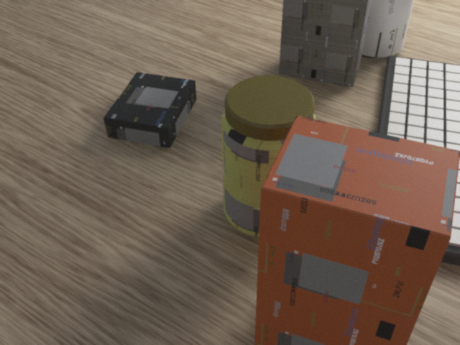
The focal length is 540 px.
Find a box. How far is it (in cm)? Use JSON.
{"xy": [151, 109], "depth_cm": 55.8}
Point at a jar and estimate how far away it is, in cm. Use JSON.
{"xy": [256, 140], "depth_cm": 39.4}
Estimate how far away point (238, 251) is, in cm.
45.5
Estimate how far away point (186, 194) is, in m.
0.506
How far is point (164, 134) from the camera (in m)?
0.543
